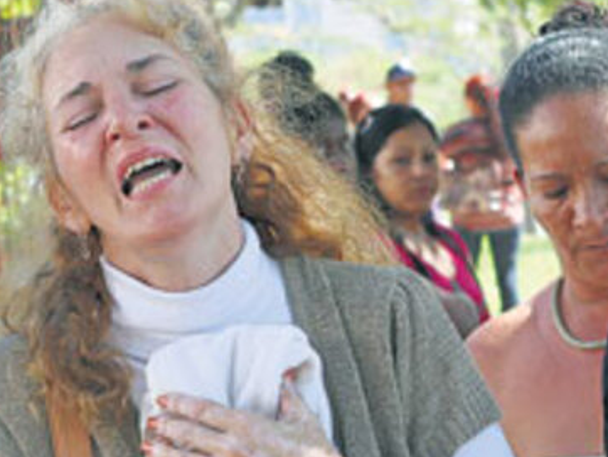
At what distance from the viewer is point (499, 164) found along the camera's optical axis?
10585mm

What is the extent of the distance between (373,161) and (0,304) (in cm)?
480

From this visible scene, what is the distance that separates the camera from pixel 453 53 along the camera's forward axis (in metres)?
31.8

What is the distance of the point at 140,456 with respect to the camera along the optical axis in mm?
2424

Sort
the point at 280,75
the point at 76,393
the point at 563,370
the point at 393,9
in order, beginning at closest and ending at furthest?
1. the point at 76,393
2. the point at 280,75
3. the point at 563,370
4. the point at 393,9

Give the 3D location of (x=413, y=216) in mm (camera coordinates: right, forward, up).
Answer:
(450, 7001, 48)

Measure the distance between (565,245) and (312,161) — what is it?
2.65 ft

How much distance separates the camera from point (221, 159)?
101 inches

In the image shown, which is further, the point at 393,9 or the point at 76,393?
the point at 393,9

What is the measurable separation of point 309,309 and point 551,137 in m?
1.10

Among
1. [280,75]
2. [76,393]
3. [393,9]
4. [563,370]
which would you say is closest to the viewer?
[76,393]

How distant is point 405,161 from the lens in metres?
7.24

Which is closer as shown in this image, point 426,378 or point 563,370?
point 426,378

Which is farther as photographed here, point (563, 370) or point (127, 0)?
point (563, 370)

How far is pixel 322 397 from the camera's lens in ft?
7.77

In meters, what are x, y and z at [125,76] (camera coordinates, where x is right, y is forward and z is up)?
(-0.27, 2.54, 0.23)

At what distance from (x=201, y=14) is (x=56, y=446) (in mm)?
736

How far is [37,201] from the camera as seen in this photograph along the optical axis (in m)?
2.74

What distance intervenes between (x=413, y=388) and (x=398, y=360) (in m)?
0.05

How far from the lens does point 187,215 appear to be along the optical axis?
2.46 metres

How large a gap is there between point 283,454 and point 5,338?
566 millimetres

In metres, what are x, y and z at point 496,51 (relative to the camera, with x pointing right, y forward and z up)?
(3.69, 32.94, 3.40)

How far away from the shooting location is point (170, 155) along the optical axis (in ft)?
8.14
